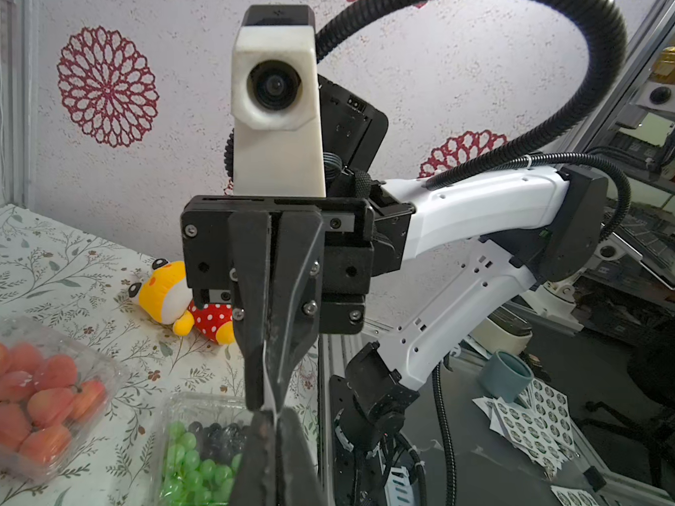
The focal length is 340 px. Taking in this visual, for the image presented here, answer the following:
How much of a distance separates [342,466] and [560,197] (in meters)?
0.40

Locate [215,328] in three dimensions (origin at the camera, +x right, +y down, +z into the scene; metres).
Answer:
(-0.200, 0.113, 0.524)

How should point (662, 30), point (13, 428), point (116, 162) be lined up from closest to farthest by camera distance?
point (13, 428) < point (662, 30) < point (116, 162)

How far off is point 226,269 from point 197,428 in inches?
12.14

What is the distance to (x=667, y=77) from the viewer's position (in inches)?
22.33

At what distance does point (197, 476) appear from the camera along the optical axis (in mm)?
345

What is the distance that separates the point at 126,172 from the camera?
64.2 cm

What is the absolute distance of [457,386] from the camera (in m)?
0.75

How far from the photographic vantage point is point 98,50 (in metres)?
0.55

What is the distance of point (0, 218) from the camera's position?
1.851ft

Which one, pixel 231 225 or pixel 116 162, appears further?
pixel 116 162

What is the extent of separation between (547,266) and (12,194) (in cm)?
94.4

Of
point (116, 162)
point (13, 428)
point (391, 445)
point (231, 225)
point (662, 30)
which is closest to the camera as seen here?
point (231, 225)

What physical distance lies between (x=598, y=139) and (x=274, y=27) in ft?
2.28

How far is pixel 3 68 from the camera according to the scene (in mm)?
516

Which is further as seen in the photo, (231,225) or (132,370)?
(132,370)

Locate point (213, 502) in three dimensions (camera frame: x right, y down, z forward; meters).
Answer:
(-0.128, 0.236, 0.335)

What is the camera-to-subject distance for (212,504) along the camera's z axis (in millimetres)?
333

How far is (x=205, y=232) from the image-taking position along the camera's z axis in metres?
0.16

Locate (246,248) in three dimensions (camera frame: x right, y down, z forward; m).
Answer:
(-0.039, -0.002, 0.138)

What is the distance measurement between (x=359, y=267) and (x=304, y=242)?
4.6cm

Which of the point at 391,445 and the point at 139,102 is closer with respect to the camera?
the point at 391,445

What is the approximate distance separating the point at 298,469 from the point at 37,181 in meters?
0.88
